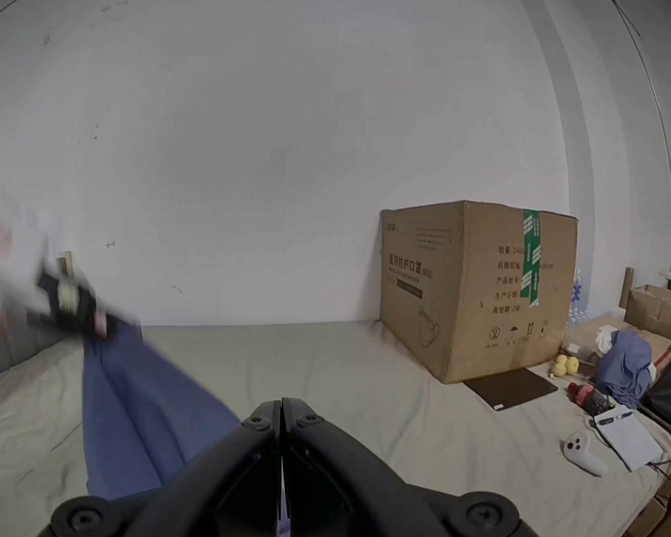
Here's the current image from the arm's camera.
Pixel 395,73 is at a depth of 1163mm.
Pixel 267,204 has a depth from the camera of 1144mm.
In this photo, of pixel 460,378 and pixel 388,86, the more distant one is pixel 388,86.
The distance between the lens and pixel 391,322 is 1160mm.
